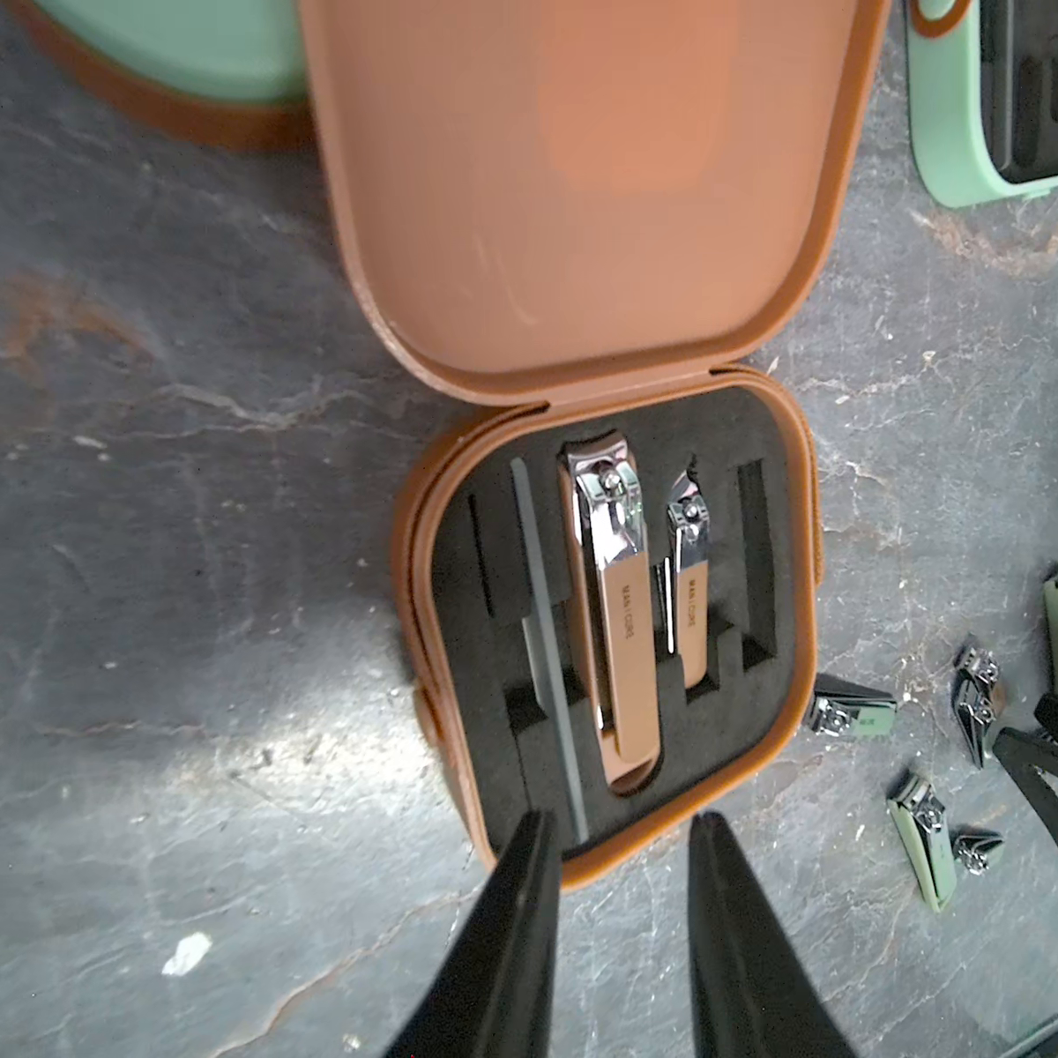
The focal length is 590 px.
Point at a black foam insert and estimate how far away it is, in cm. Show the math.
Pixel: (720, 431)
Edges: (587, 421), (671, 798)
Size in the image = √((671 − 587)² + (798 − 421)²) = 386 px
Actual size ≈ 9.9 cm
Depth = focal length × actual size ÷ size in the image = 590 × 9.9 ÷ 386 = 15.1 cm
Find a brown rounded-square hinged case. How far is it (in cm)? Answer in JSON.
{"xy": [585, 163], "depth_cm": 10.2}
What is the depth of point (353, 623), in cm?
12.2
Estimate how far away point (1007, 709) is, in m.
0.290
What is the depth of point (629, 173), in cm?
10.7
